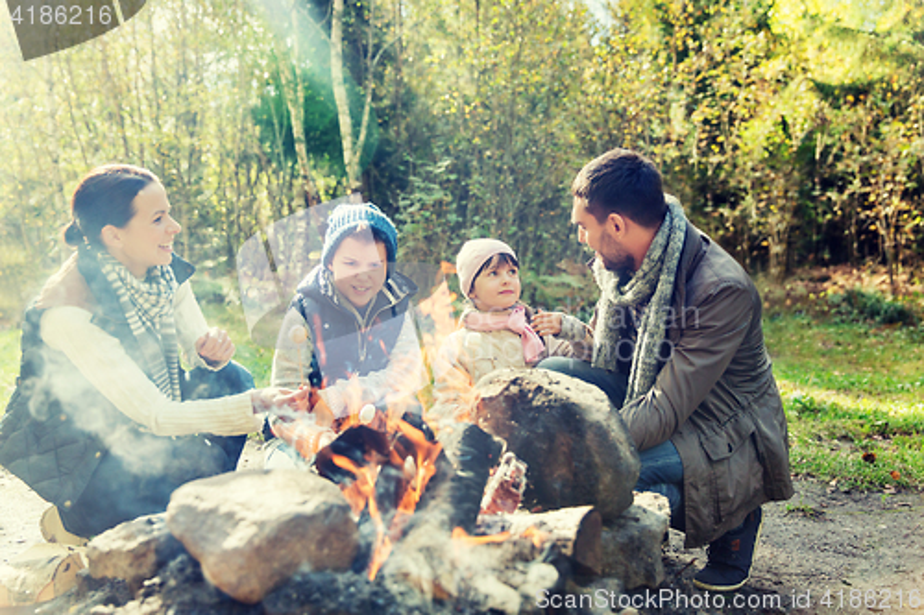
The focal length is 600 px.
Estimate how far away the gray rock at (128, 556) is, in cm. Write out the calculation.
Edge pixels: (91, 576), (170, 532)
Real size ≈ 29.1 cm
Size in the image = √((170 − 91)² + (576 − 532)²) = 90 px
Distance from the camera = focal length × real size / size in the image = 600 × 29.1 / 90 = 194.0 cm
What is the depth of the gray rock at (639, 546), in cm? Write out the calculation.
Edge pixels: (635, 492), (635, 587)
Real size ≈ 35.8 cm
Size in the image = 587 − 492 = 95 px
Distance from the camera = focal length × real size / size in the image = 600 × 35.8 / 95 = 226.1 cm
